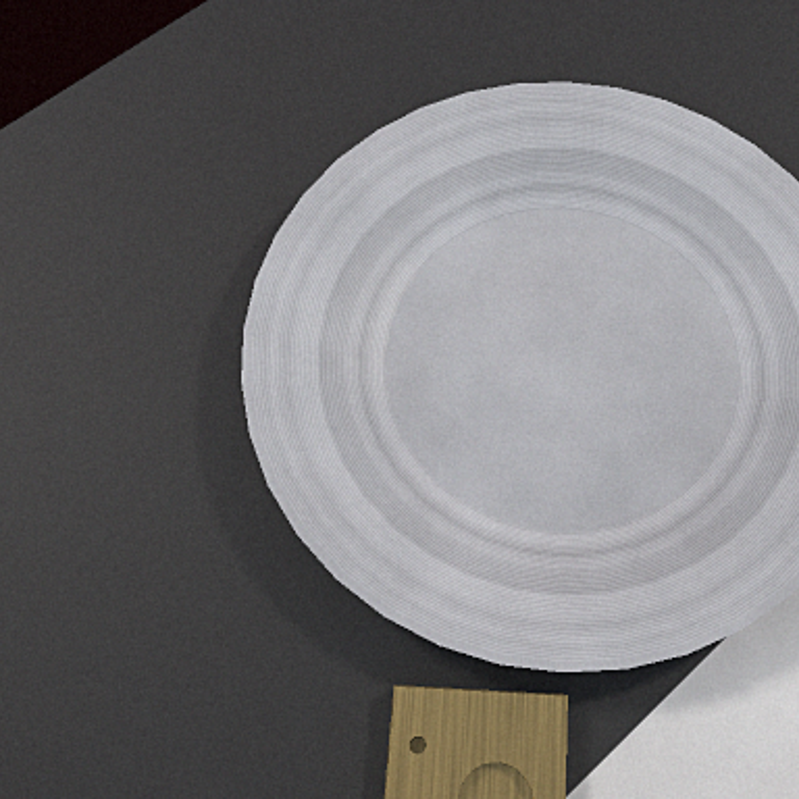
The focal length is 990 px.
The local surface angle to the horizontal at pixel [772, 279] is 19 deg.
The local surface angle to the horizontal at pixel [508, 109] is 19 deg.
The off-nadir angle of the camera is 22 deg.
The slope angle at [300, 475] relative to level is 19 deg.
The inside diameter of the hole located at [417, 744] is 5 mm.
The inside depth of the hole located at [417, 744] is 6 mm.
